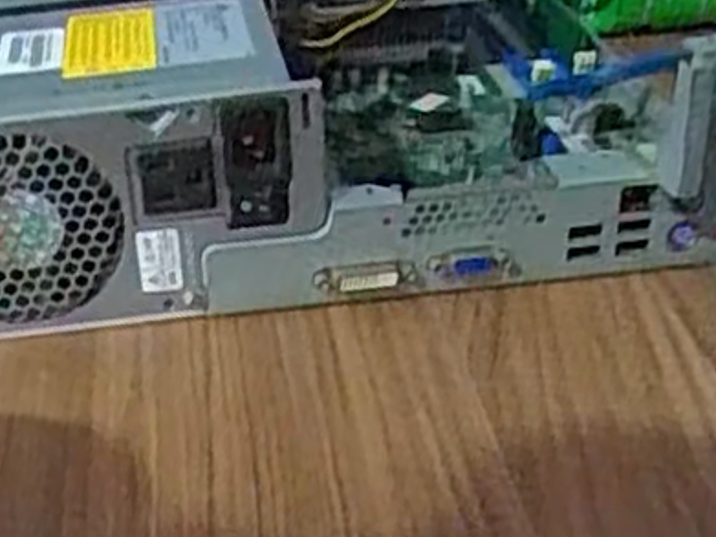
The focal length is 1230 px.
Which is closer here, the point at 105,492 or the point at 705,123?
the point at 105,492

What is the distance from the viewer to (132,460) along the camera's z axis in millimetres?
385

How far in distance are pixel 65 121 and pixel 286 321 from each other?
0.361 feet

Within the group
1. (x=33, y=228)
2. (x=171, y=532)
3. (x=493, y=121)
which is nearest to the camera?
(x=171, y=532)

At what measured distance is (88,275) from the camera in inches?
17.38

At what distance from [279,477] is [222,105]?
0.13 meters

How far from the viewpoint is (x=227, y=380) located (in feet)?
1.41

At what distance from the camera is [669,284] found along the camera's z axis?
0.47 m

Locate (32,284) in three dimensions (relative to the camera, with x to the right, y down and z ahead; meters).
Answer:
(-0.119, 0.006, 0.439)

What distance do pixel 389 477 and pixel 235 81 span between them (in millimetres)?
144

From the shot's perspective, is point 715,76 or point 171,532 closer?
point 171,532

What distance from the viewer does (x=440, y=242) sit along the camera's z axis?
0.46m

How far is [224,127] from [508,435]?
0.459 ft

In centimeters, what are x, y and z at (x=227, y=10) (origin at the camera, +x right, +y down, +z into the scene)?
(-5.2, -10.3, 49.1)

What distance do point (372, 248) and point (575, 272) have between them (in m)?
0.08

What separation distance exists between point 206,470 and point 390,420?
2.48 inches

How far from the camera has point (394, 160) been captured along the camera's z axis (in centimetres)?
56.2

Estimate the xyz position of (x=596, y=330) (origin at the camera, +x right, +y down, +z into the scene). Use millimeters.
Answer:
(85, 23, 452)

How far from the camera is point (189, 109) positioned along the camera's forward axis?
1.360 feet

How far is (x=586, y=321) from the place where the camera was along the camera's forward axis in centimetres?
45.6

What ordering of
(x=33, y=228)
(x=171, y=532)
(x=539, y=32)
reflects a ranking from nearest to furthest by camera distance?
(x=171, y=532) < (x=33, y=228) < (x=539, y=32)

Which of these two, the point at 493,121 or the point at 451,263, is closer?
the point at 451,263

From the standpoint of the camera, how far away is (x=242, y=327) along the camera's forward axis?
45.7 centimetres
